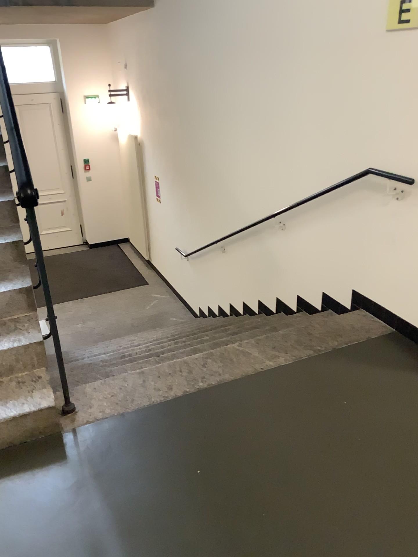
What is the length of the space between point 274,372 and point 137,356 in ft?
3.30

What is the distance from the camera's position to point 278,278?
3.86m

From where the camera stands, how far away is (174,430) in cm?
202

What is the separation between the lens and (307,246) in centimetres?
340

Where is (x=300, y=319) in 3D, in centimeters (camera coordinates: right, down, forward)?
(61, 31, 303)

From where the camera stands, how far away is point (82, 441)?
6.46ft

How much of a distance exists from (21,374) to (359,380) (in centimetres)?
163

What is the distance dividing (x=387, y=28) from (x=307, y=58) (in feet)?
2.34

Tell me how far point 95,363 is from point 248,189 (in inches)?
79.1

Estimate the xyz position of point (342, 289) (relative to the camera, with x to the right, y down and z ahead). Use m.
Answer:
(0.90, 0.11, 3.11)

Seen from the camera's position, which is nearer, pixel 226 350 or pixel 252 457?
pixel 252 457

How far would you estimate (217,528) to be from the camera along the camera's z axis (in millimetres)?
1592

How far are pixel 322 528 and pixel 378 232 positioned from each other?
1676 millimetres

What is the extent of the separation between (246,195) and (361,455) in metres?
2.65

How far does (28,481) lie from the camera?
5.85ft

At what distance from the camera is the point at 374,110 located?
252 centimetres

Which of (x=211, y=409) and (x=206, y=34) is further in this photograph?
(x=206, y=34)

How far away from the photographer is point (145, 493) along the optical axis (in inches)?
67.6

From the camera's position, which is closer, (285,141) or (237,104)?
(285,141)

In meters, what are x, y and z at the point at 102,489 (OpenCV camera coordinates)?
(-0.40, 0.82, 1.74)

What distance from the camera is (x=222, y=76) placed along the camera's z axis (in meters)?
4.11

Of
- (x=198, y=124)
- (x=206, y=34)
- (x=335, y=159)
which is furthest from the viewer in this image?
(x=198, y=124)

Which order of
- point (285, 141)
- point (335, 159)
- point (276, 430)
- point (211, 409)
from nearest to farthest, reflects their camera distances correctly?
1. point (276, 430)
2. point (211, 409)
3. point (335, 159)
4. point (285, 141)
